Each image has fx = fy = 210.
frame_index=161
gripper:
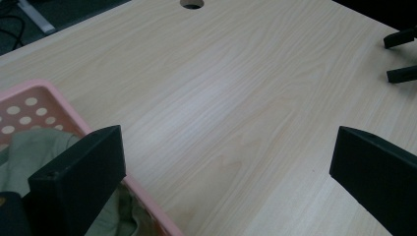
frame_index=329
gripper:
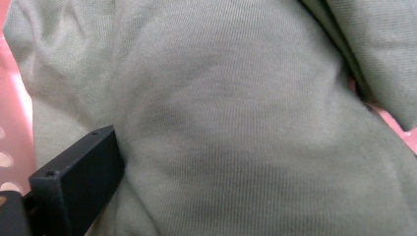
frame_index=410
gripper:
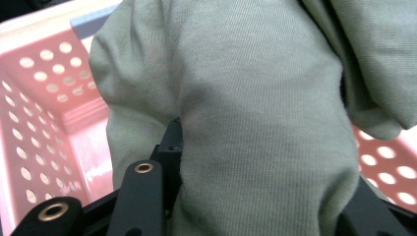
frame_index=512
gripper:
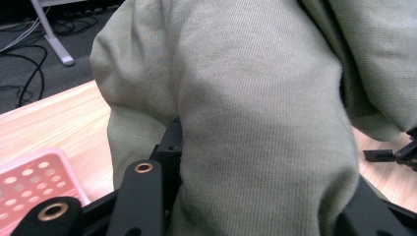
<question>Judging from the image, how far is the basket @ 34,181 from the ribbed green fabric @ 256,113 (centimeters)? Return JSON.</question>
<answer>{"value_cm": 28.4}</answer>
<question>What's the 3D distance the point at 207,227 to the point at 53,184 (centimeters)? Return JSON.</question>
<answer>{"value_cm": 27.4}</answer>
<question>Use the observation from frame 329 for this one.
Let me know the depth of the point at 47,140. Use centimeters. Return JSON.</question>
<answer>{"value_cm": 9.5}</answer>
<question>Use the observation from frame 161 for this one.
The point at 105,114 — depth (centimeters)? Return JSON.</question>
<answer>{"value_cm": 27.7}</answer>
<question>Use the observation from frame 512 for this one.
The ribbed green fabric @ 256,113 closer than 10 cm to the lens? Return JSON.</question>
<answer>{"value": true}</answer>
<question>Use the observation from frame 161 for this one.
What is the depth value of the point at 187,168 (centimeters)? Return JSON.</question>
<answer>{"value_cm": 24.7}</answer>
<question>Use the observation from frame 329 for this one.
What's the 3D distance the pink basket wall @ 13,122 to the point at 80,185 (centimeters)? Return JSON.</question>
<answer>{"value_cm": 8.0}</answer>
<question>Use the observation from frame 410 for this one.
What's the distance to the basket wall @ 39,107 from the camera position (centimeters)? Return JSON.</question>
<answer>{"value_cm": 18.9}</answer>
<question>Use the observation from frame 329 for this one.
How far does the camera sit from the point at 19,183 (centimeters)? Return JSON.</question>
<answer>{"value_cm": 9.5}</answer>
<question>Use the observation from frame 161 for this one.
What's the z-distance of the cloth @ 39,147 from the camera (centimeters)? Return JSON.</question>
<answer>{"value_cm": 17.4}</answer>
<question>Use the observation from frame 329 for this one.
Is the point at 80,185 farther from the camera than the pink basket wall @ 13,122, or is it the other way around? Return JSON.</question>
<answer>{"value": "pink basket wall @ 13,122"}</answer>
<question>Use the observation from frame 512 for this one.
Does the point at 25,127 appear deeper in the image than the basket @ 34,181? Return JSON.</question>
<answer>{"value": true}</answer>
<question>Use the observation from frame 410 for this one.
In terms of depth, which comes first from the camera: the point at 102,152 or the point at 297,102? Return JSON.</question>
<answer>{"value": "point at 297,102"}</answer>
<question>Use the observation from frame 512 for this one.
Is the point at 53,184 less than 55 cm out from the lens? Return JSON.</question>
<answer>{"value": true}</answer>
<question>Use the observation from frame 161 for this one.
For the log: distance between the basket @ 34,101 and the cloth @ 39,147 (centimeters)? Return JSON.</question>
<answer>{"value_cm": 5.5}</answer>
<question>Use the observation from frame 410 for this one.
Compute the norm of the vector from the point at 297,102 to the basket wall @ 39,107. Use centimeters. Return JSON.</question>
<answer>{"value_cm": 21.8}</answer>
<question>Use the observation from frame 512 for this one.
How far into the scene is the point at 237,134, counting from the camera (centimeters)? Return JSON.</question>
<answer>{"value_cm": 6.1}</answer>
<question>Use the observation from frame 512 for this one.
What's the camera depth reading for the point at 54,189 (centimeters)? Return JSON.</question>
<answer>{"value_cm": 26.1}</answer>
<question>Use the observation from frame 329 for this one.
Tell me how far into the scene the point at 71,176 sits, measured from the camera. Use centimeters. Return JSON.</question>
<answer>{"value_cm": 6.1}</answer>
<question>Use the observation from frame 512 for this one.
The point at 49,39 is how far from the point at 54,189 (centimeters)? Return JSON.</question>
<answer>{"value_cm": 184.6}</answer>
